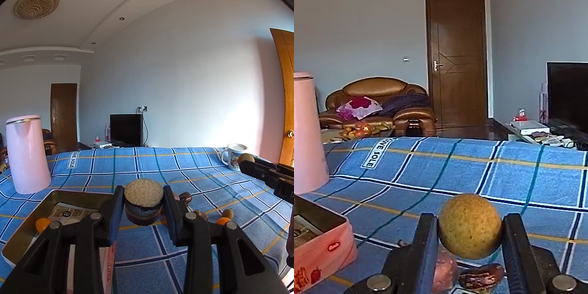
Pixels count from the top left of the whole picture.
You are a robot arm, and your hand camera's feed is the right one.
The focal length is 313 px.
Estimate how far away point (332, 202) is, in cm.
45.7
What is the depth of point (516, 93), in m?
3.58
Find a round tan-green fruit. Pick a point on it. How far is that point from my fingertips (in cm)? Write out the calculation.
Where the fingertips would meet: at (469, 227), depth ≈ 12.9 cm
Round tan-green fruit: at (470, 225), depth ≈ 11.0 cm
Forward = object depth - fingertip depth = 11.0 - 12.9 = -1.9 cm
Right of the fingertips ≈ 0.0 cm
Down from the fingertips ≈ -0.6 cm
Distance = sqrt(forward^2 + right^2 + down^2) = sqrt((-1.9)^2 + 0.0^2 + (-0.6)^2) = 2.0 cm
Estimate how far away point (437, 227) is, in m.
0.12
